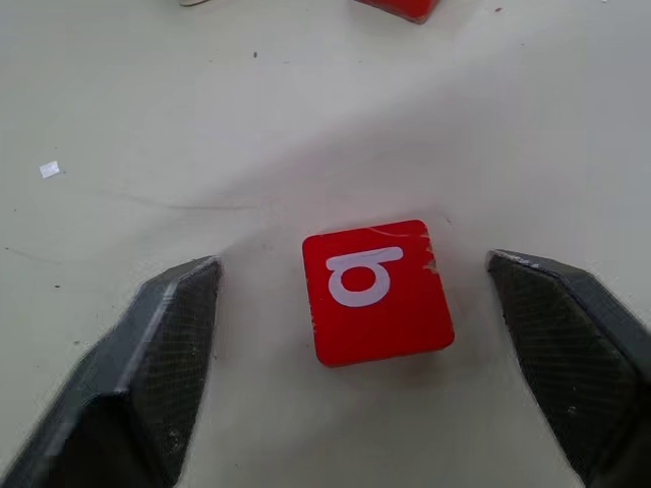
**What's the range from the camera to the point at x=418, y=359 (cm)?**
9.5 centimetres

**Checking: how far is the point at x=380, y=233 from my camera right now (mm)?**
99 millimetres

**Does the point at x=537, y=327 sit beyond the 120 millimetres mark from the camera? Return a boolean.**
False

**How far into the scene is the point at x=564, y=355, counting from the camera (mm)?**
71 millimetres

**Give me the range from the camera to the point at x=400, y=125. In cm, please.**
11.8 centimetres

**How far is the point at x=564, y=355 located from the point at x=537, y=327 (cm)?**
0.9 centimetres

